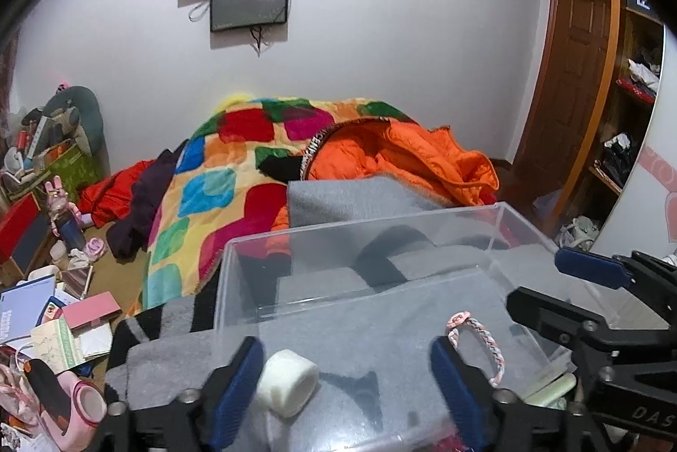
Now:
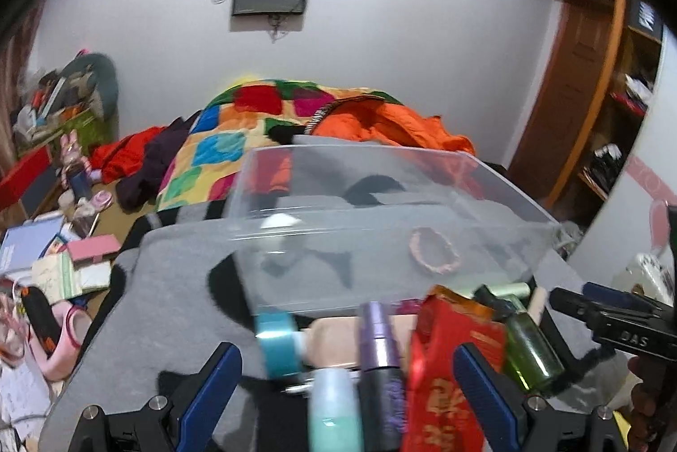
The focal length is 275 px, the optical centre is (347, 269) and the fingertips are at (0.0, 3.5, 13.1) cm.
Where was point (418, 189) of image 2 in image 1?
[445, 245]
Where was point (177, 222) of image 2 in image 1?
[162, 333]
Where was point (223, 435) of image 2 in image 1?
out of view
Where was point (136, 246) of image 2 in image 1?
[124, 363]
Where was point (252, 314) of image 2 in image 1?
out of view
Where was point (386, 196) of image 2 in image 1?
[408, 261]
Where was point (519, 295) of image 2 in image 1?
[564, 393]
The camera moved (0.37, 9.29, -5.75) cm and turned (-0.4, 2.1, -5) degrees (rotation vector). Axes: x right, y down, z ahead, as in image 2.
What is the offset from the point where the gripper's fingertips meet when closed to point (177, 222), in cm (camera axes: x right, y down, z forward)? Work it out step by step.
Match in image 1: (162, 333)
Lens distortion: too large to triangulate
Estimated depth ≈ 26.4 cm
Right of the camera ≈ -19.2 cm
Down from the camera ≈ -5.3 cm
Offset = (right, down, depth) - fingertips = (-19.2, -5.3, 26.4) - (0.0, 3.5, 13.1) = (-19.2, -8.8, 13.3) cm
If I closed now, would that point be between the fingertips? no
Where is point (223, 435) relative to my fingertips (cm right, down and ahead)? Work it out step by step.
Match in image 1: out of view, so can't triangulate
Estimated depth ≈ 11.9 cm
Right of the camera ≈ -6.8 cm
Down from the camera ≈ 9.1 cm
Offset = (right, down, depth) - fingertips = (-6.8, 9.1, 11.9) - (0.0, 3.5, 13.1) = (-6.8, 5.6, -1.2) cm
If I closed now, would that point be between the fingertips? no
